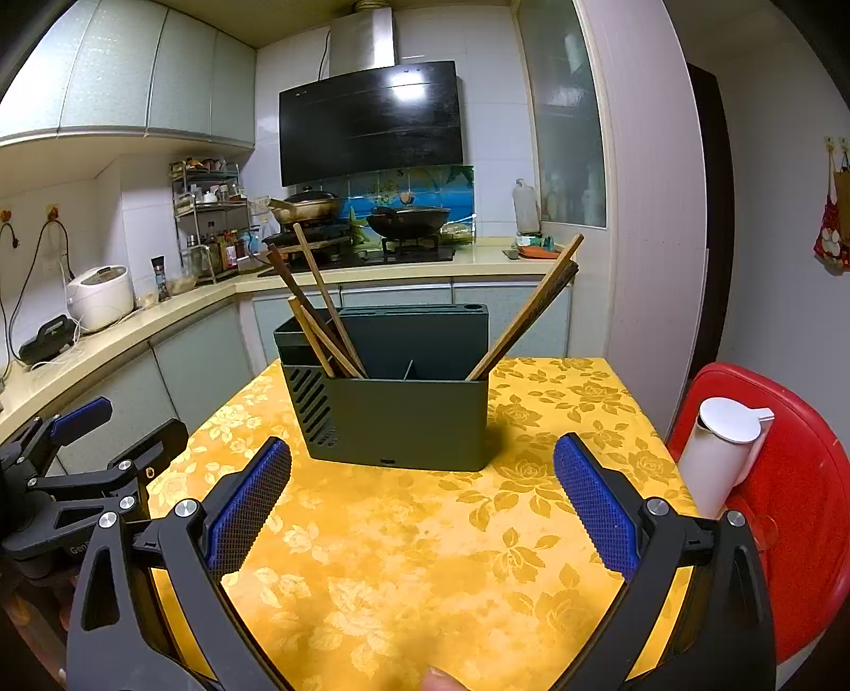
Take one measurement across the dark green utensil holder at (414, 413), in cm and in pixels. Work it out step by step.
Real size ≈ 17.2 cm
Edges: (381, 306), (381, 465)
Size in the image = 465 - 306 = 159 px
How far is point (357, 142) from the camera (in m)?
1.199
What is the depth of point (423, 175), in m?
1.350
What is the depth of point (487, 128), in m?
1.227
